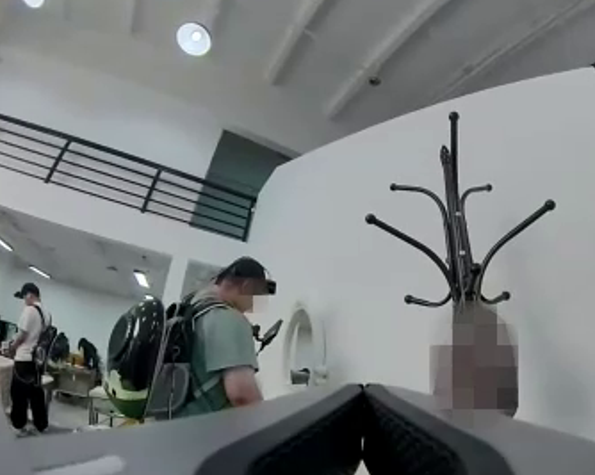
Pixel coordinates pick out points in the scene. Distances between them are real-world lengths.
Any idea how far pixel 474,303 is from pixel 246,233? -> I'd say 4.31 metres.
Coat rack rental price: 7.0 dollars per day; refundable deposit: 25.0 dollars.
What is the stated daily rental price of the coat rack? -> The stated rental price is 7.0 dollars per day.
Depth to pixel 474,303, please. -> Estimated at 0.41 metres.
What is the depth value of the stand near 456,232? -> About 0.49 metres from the camera.
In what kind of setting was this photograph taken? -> A large indoor room with white walls
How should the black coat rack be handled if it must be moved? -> It should be gripped firmly by its central pole rather than by its curved hooks, and kept upright.
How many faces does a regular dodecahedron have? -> Twelve faces
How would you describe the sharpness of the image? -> Somewhat soft, with some areas pixelated
Give the 3D distance separating the stand near 456,232 and pixel 307,25. -> Roughly 5.51 metres in a straight line.
